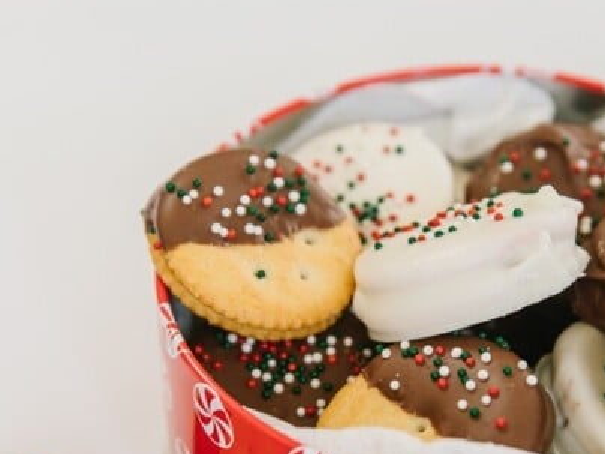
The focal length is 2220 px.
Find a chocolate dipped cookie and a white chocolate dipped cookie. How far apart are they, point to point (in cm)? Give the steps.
Chocolate dipped cookie: at (448, 393), depth ≈ 50.7 cm
White chocolate dipped cookie: at (469, 264), depth ≈ 51.6 cm
Difference across the image ≈ 3.0 cm
Depth difference = 51.6 − 50.7 = 0.9 cm
Total distance = √(difference across the image² + depth difference²) = √(3.0² + 0.9²) = 3.1 cm
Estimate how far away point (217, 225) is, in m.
0.536
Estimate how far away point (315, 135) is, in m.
0.607
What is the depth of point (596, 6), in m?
0.725
